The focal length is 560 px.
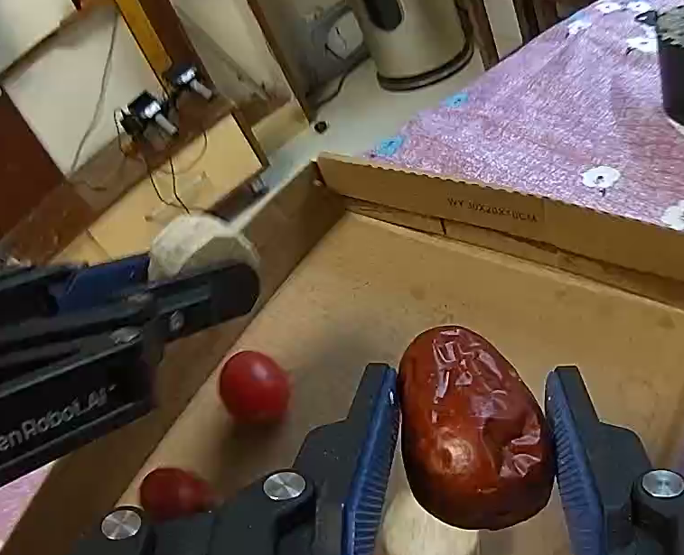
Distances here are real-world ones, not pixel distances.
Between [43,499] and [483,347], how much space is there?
0.701 ft

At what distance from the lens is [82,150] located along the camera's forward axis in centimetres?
190.3

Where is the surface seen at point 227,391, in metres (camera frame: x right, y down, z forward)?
(-0.048, 0.046, 0.223)

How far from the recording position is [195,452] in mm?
238

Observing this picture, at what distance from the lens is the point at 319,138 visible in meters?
1.978

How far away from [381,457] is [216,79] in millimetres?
2071

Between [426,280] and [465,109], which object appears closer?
[426,280]

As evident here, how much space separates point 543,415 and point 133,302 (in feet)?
0.344

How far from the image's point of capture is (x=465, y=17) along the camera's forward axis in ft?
6.397

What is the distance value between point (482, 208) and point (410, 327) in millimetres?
59

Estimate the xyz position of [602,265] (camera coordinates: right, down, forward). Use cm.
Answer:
(10.3, -0.4, 20.6)

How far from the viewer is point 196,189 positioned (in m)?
1.692

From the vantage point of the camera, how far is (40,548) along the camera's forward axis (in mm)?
211

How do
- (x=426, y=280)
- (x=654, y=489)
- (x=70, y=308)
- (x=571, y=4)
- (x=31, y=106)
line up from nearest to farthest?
(x=654, y=489) < (x=70, y=308) < (x=426, y=280) < (x=571, y=4) < (x=31, y=106)

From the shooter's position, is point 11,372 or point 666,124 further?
point 666,124

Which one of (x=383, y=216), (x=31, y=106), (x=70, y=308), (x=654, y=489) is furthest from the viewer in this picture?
(x=31, y=106)

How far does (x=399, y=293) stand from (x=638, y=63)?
218 millimetres

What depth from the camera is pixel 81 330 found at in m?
0.126

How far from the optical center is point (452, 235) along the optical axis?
25.7 cm

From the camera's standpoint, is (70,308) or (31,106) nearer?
(70,308)

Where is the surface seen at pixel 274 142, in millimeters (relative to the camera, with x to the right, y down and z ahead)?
(-264, -496, 2032)

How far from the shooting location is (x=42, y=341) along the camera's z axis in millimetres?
121

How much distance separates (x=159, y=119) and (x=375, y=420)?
1739mm
